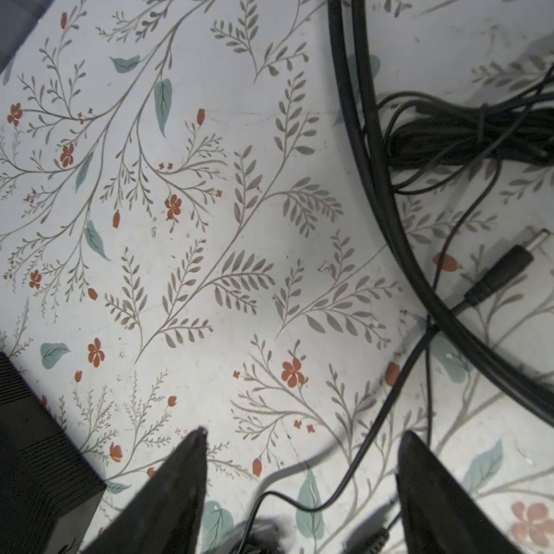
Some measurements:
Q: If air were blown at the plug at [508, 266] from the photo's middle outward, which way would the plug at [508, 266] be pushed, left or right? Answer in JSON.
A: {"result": "right"}
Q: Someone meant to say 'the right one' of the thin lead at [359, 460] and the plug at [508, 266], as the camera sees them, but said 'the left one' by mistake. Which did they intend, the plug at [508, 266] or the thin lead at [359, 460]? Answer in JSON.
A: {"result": "the plug"}
